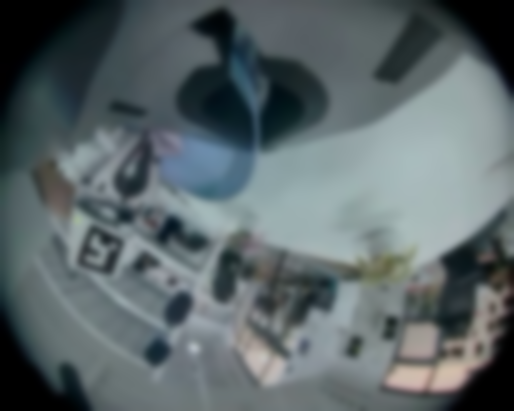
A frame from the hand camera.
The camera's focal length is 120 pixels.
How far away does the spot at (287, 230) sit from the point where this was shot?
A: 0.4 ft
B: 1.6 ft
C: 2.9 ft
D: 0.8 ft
D
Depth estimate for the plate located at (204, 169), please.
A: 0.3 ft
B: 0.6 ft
B
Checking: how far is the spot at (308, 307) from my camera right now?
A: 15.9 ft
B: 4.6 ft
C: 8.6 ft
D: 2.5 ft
C
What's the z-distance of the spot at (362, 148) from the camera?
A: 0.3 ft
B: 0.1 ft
A
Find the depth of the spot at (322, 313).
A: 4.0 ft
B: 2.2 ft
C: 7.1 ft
C
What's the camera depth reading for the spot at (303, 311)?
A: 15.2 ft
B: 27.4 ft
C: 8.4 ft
C
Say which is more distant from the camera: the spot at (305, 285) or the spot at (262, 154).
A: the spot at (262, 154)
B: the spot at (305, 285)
B
